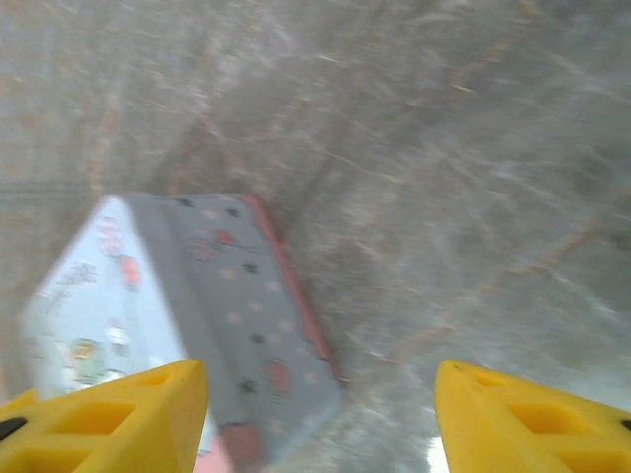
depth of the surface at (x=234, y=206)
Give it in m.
About 0.193 metres.

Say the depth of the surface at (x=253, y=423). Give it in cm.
About 14.5 centimetres.

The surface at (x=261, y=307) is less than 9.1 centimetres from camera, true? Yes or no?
No.

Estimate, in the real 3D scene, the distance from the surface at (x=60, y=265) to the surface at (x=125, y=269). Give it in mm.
About 66 millimetres.

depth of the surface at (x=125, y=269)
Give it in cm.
About 15.4 centimetres.

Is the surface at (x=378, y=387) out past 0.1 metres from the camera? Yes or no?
Yes.

